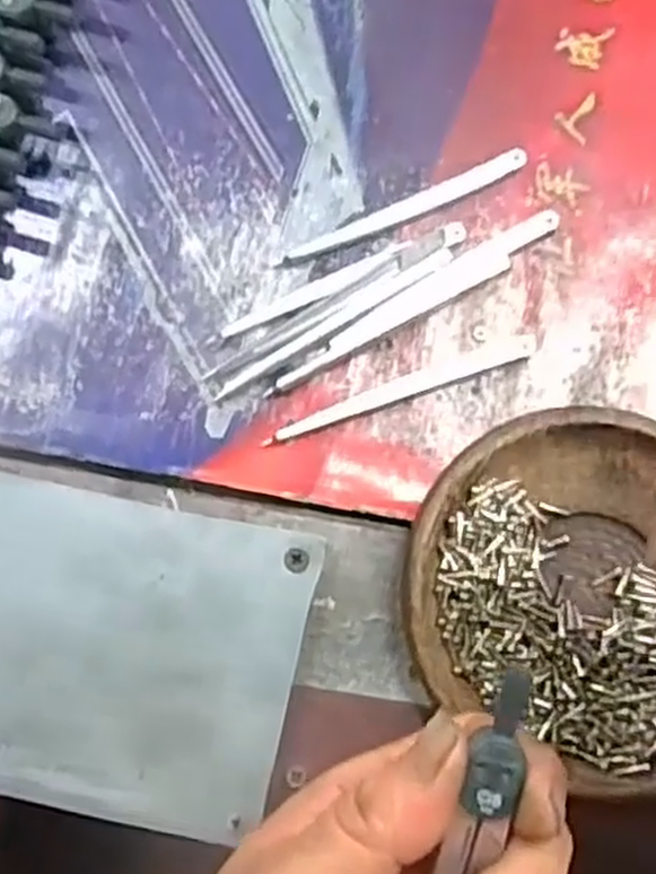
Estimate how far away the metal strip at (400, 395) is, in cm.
29.5
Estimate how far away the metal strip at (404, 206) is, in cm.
30.8
